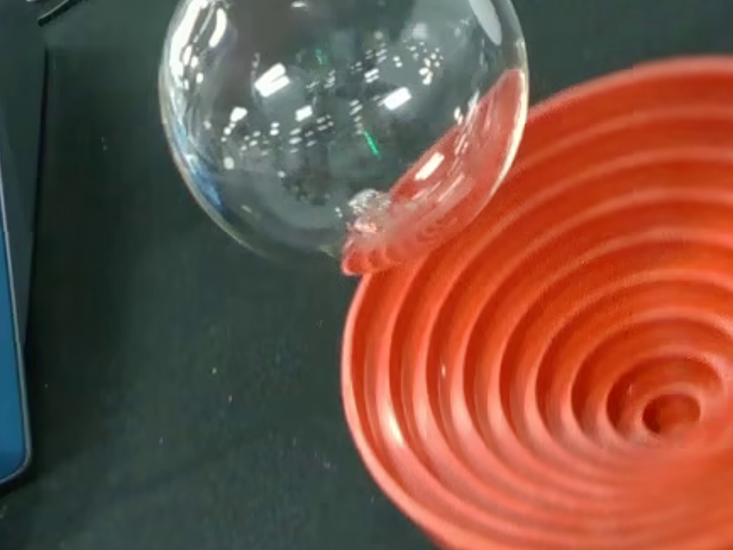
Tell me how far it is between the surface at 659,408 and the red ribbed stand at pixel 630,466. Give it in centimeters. approx. 2.1 cm
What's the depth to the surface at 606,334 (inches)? approx. 7.6 in
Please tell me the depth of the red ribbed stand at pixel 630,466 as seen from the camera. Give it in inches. approx. 6.6 in
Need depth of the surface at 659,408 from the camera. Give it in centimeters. approx. 18.7 cm
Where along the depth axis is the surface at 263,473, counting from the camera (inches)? approx. 9.5 in
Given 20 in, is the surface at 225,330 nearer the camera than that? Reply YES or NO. YES
